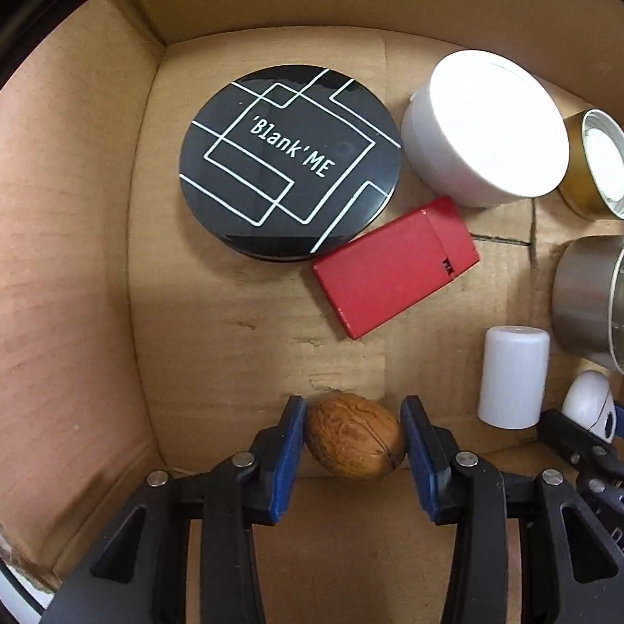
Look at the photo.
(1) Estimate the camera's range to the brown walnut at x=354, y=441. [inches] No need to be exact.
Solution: 4 in
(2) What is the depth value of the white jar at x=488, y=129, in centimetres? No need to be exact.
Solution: 7 cm
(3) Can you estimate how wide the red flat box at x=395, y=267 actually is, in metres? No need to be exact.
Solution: 0.03 m
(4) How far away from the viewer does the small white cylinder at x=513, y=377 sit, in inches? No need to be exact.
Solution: 4 in
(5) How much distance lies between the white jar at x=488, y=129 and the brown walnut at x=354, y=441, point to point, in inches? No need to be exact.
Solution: 4 in
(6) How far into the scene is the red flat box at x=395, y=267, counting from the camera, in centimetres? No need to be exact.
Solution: 10 cm
